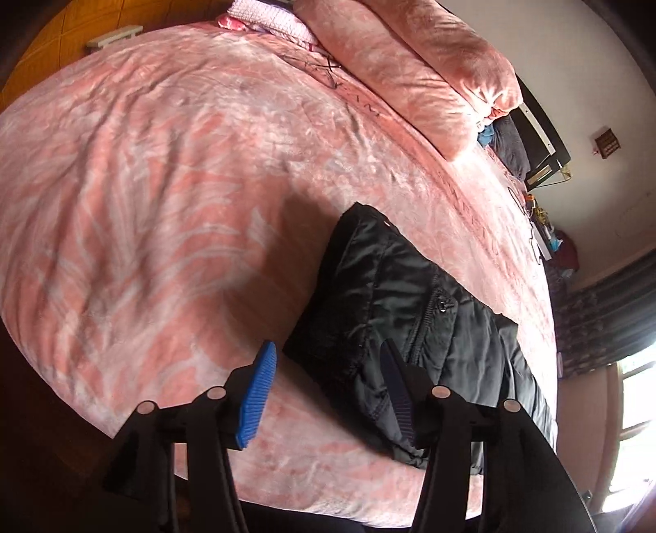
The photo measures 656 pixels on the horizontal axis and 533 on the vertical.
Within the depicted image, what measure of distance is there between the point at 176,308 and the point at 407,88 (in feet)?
2.086

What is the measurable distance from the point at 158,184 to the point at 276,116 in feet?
0.615

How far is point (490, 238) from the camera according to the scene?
511 mm

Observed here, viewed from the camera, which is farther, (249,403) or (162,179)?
(162,179)

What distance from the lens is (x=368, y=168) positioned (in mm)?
332

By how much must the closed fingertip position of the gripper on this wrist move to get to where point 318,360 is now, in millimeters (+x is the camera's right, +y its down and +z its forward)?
(-6, 25, 44)

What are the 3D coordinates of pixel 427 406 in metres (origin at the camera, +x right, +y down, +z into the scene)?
(0.034, 0.043, 0.071)

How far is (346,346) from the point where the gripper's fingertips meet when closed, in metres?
0.040

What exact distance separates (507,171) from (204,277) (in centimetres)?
171.7

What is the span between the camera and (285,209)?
23.0 cm

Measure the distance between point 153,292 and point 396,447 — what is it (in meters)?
0.230

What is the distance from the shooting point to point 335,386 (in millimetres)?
165

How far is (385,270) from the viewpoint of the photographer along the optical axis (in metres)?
0.209

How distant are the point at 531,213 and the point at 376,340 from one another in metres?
1.943

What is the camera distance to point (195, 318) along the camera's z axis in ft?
0.515

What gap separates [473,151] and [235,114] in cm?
100.3

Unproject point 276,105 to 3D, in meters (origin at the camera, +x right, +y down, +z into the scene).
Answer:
(-0.073, -0.243, 0.287)

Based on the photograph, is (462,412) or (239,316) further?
(239,316)

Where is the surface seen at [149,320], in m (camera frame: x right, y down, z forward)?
(-0.122, 0.029, 0.138)

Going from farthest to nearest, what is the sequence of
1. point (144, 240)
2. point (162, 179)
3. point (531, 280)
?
point (531, 280)
point (162, 179)
point (144, 240)

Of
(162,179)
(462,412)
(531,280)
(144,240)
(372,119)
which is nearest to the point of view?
(462,412)

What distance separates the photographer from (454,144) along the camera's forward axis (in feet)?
1.670

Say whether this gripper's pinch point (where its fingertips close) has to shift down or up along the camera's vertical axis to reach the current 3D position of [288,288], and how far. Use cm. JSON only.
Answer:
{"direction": "up", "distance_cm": 2.6}

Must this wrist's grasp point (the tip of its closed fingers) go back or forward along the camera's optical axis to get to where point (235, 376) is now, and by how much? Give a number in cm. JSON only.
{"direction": "back", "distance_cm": 4.4}

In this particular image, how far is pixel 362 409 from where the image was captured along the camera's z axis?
16.7 cm

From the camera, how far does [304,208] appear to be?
0.242 m
